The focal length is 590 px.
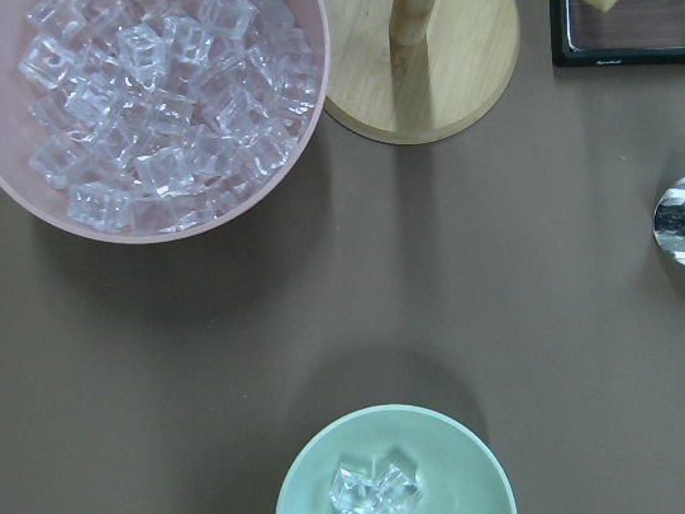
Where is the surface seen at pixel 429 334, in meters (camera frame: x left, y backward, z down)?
(-0.058, -0.392, 0.052)

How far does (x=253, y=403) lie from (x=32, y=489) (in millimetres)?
156

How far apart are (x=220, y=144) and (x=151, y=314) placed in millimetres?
130

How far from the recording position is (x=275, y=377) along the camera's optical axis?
0.387m

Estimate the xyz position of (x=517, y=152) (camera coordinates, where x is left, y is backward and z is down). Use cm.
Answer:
(-11.8, -40.3, -7.1)

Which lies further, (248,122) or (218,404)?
(218,404)

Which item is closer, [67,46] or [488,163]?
[67,46]

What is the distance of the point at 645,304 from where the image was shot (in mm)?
396

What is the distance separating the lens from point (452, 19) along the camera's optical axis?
1.310ft

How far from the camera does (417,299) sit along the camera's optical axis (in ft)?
1.292

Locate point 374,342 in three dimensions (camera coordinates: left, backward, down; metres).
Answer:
(-0.021, -0.391, 0.057)

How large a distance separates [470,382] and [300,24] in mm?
249

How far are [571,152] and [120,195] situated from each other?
29.2cm

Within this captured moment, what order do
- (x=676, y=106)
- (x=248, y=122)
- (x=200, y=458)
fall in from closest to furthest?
(x=248, y=122) → (x=200, y=458) → (x=676, y=106)

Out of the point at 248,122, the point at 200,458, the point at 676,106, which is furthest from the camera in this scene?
the point at 676,106

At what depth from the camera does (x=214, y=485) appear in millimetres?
380

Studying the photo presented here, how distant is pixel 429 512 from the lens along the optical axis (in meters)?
0.380

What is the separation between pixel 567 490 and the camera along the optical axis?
386 millimetres

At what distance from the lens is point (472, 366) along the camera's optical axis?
0.391 meters

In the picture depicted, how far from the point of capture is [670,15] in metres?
0.405

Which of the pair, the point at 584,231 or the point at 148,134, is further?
the point at 584,231

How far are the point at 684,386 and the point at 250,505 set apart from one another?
29.6cm

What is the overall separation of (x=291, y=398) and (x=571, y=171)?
0.794 ft
